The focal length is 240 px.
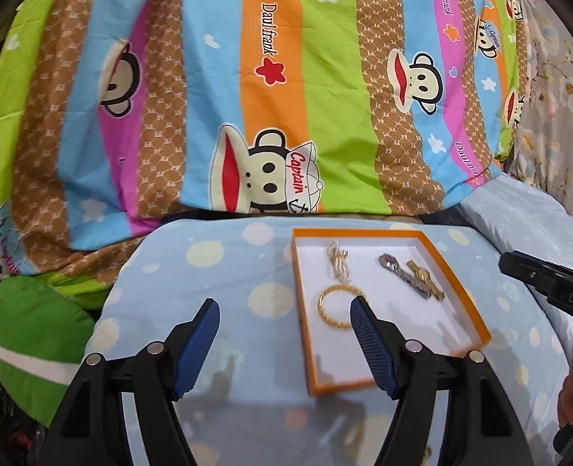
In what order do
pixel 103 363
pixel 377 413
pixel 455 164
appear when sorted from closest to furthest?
pixel 103 363 < pixel 377 413 < pixel 455 164

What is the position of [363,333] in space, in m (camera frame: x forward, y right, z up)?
(0.095, 0.035, -0.045)

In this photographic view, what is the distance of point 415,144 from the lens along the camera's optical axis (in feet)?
1.52

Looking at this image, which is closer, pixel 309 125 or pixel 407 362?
pixel 407 362

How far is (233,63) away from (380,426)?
21.97 inches

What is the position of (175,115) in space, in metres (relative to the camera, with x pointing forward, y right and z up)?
(0.390, -0.221, 0.235)

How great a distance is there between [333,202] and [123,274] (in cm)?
37.8

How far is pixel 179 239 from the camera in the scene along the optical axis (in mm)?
323

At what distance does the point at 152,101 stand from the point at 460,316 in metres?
0.66

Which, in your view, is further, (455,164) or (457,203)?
(455,164)

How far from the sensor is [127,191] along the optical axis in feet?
1.30

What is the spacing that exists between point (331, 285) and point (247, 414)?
0.556 feet

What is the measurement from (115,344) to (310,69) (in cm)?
56.7

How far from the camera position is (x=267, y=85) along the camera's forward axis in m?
0.39

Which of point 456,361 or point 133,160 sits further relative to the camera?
point 133,160

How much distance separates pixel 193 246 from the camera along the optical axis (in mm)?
311

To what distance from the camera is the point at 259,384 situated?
6.75 inches

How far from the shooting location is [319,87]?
0.42 m

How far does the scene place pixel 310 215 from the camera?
1.427 ft

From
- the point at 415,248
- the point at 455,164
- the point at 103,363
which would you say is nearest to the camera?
the point at 103,363

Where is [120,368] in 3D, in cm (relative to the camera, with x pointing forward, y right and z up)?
(6.0, -6.2, -5.0)

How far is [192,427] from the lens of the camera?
0.430 ft
